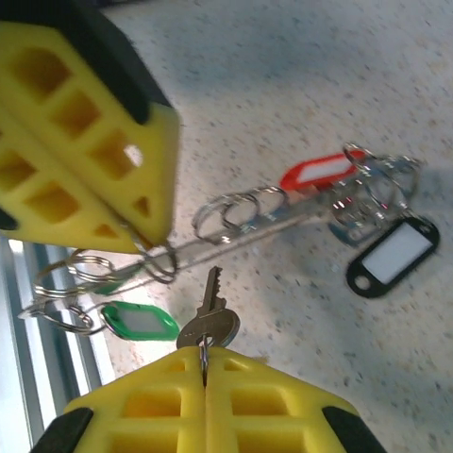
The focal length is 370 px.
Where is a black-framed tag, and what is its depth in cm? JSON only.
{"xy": [411, 240], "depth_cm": 17.7}
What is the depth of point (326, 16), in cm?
24.1
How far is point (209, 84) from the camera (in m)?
0.248
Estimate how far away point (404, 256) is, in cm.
17.6
